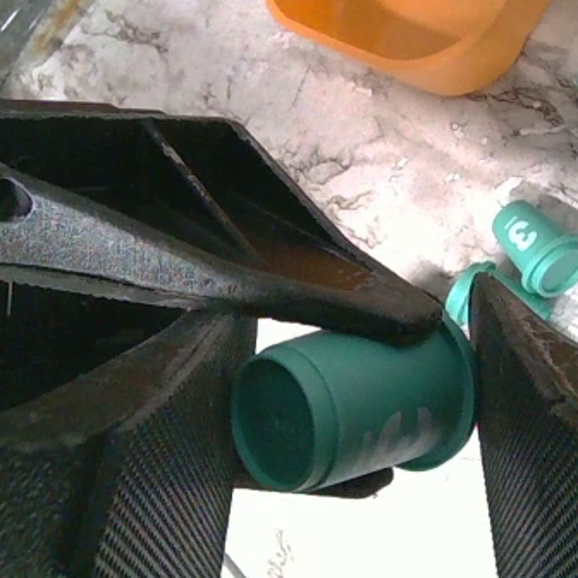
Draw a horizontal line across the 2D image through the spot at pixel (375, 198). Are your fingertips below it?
yes
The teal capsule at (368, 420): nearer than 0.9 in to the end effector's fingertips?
no
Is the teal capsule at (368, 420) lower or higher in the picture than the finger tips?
lower
